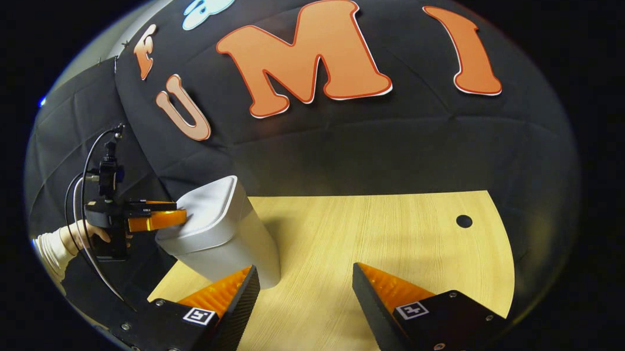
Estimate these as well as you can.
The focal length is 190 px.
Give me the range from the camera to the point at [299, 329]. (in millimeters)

around 286 mm

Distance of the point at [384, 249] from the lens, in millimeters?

around 428 mm

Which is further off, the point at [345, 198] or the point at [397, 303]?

the point at [345, 198]

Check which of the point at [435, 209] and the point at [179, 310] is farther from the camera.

the point at [435, 209]

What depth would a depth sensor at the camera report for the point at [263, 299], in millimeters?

around 371 mm

